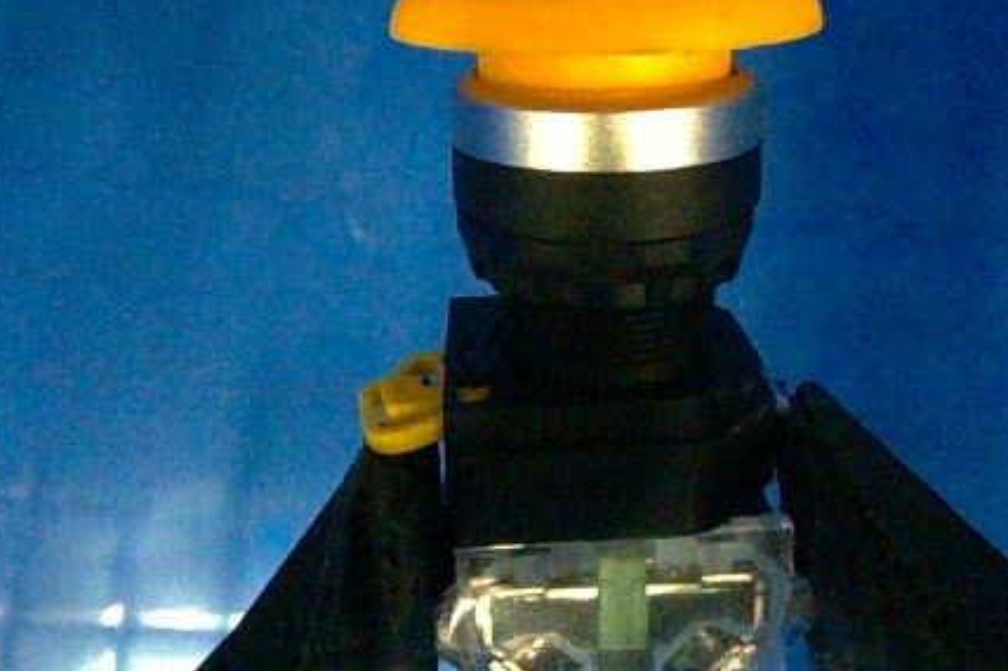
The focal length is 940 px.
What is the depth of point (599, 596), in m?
0.086
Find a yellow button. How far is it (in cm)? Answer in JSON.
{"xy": [639, 24], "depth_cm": 7.5}
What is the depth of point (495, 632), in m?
0.086
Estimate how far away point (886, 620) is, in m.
0.075
